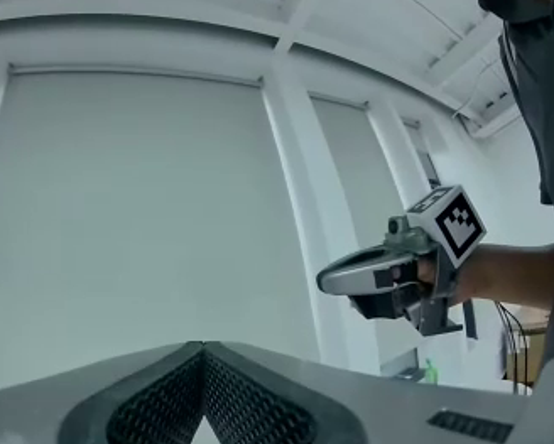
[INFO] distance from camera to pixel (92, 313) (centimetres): 75.5
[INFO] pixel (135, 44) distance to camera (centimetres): 109.5
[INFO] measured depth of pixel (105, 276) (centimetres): 82.2
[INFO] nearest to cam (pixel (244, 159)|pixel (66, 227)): pixel (66, 227)
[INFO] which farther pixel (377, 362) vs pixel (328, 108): pixel (328, 108)
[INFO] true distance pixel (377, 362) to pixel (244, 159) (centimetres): 121.2
